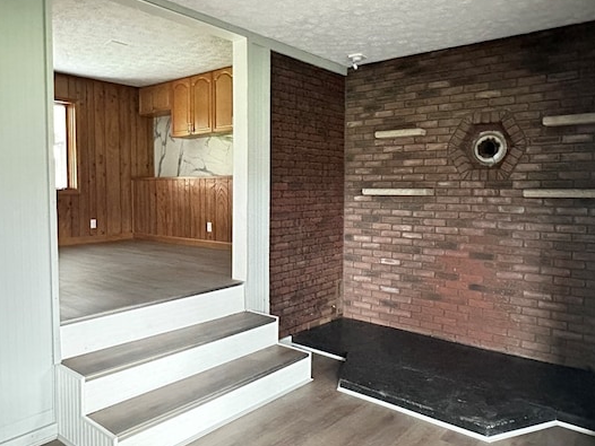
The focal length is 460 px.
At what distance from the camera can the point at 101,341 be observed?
2.83 metres

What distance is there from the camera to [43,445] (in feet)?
8.23

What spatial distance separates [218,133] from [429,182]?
2.83 m

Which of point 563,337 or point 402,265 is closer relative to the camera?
point 563,337

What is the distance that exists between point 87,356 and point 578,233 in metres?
3.57

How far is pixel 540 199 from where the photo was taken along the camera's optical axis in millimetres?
3766

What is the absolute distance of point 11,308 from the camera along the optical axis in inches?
95.1

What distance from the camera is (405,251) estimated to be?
4.49 metres

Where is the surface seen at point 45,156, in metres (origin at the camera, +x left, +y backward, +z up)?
(1.41, -2.53, 0.37)

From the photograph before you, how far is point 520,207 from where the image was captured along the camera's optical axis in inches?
152

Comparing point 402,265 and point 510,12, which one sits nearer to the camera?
point 510,12

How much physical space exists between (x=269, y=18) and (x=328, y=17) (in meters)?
0.43

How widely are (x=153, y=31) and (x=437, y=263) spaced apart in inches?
130

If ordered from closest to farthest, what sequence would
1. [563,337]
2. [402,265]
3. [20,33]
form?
[20,33] → [563,337] → [402,265]

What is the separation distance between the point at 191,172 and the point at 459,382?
4.40m

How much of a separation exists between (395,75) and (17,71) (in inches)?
127

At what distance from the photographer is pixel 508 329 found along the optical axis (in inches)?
155

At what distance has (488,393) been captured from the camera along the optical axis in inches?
125

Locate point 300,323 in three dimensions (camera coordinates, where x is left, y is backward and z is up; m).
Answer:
(-0.02, -4.33, -0.94)

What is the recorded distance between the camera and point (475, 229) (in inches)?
161

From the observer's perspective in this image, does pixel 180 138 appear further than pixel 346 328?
Yes

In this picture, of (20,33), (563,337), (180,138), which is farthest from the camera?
(180,138)

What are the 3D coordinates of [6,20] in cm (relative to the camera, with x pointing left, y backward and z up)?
(152, -234, 106)
